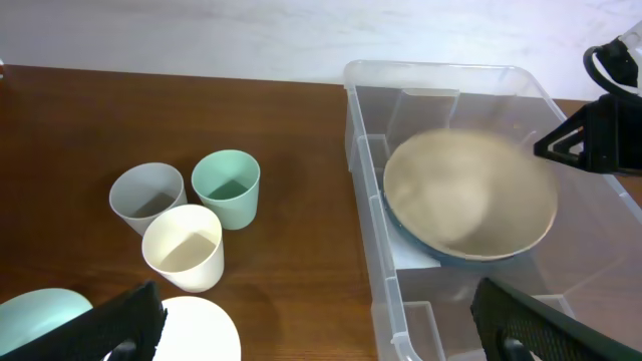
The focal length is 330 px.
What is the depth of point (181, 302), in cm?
32.0
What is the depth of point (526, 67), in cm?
62.0
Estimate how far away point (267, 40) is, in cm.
57.4
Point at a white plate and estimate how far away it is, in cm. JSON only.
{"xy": [199, 337], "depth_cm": 33.1}
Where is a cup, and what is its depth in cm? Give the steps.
Location: (226, 174)
Edge pixels: (225, 150), (225, 228)
Size in pixels = 228 - 150 = 78 px
Real size: about 9.5 cm
Distance from the camera = focal length * real size / size in pixels = 330 * 9.5 / 78 = 40.2 cm
